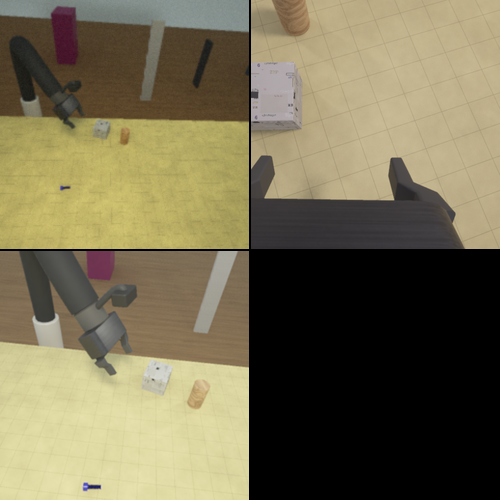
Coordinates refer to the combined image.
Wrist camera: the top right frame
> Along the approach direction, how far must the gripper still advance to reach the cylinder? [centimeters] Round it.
16 cm
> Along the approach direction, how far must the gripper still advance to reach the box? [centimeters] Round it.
9 cm
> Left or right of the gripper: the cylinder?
left
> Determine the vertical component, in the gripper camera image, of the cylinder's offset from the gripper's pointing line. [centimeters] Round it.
up 9 cm
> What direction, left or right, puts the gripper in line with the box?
left
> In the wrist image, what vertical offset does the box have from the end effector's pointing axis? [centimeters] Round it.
up 2 cm
